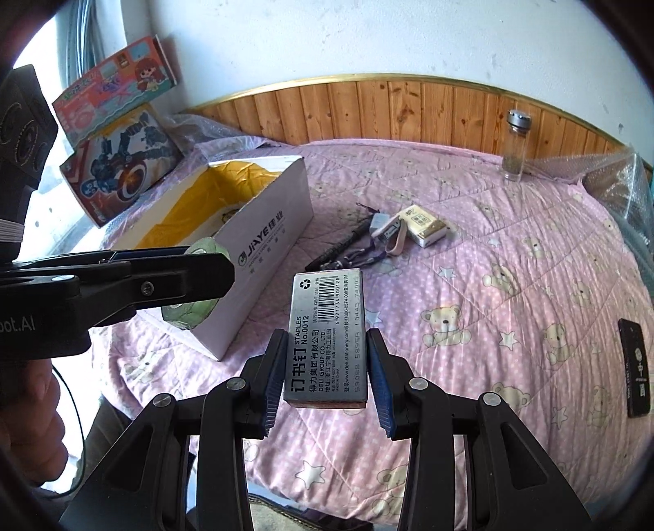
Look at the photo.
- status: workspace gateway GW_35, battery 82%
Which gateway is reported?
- GW_35
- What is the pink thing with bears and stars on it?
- It is a quilted bedspread.
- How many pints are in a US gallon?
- There are eight pints in a US gallon.
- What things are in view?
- A pink bedspread, several boxes, a small glass bottle, a black remote-like object, a wooden headboard and a black gripper are in view.
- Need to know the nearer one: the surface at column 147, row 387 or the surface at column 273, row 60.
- The surface at column 147, row 387.
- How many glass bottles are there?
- There is one glass bottle.
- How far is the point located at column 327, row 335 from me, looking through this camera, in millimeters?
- About 112 millimeters.
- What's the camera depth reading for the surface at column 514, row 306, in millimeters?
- About 261 millimeters.
